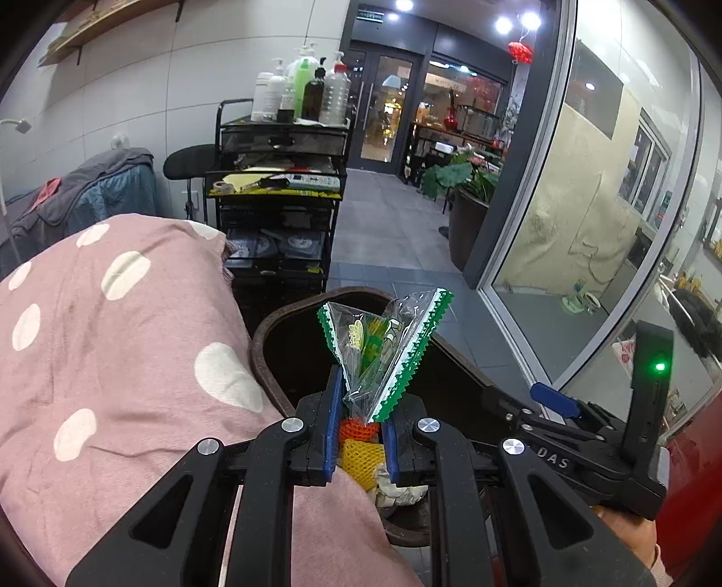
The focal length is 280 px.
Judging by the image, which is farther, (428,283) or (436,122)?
(436,122)

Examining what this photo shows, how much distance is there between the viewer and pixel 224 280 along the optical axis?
12.82 inches

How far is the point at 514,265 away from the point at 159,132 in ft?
6.490

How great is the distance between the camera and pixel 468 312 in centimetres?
143.8

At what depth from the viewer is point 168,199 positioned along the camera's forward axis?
3.287ft

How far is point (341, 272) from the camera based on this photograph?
5.086 feet

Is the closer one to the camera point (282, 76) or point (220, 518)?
point (220, 518)

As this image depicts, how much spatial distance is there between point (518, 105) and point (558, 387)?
428.2 centimetres

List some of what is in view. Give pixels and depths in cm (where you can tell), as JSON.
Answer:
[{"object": "black trolley", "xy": [280, 198]}, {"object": "dark brown trash bin", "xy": [266, 325], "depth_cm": 28.9}, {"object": "potted plant", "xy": [469, 189], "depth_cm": 182.4}]

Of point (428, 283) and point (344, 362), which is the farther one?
point (428, 283)

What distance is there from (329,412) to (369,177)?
405.4cm

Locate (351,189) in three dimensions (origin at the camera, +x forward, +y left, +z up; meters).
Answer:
(3.101, 0.127, 1.342)

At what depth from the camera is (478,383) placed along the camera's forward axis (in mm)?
293

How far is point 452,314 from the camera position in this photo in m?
1.410

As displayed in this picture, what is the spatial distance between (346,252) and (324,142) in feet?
4.448

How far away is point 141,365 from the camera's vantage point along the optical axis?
16.3cm

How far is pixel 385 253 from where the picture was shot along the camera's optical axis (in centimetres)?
202.8

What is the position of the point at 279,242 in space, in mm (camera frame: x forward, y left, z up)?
(749, 236, 171)
